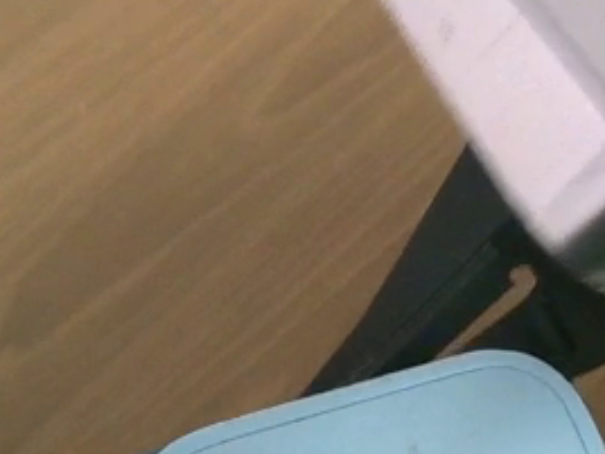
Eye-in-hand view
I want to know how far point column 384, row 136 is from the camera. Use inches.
11.2 in.
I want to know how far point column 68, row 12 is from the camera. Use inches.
13.2 in.
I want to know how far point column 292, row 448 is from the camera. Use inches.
3.3 in.
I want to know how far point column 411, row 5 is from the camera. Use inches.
2.9 in.
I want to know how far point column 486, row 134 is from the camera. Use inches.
2.5 in.
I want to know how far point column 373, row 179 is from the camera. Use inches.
10.8 in.
